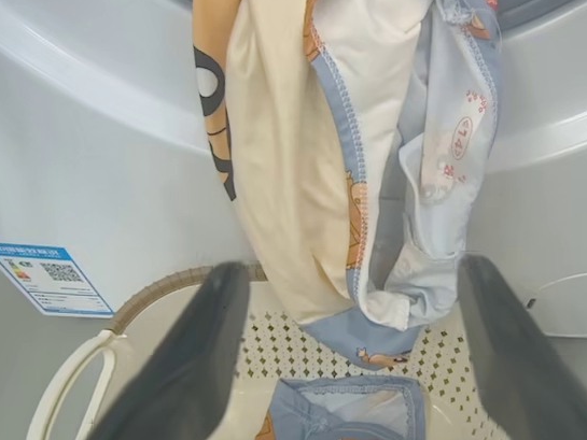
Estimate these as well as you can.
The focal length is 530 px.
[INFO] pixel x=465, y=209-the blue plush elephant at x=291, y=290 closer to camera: Not in this picture.
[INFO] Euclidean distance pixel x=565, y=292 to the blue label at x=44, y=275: 40.7 centimeters.
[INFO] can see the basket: Yes.
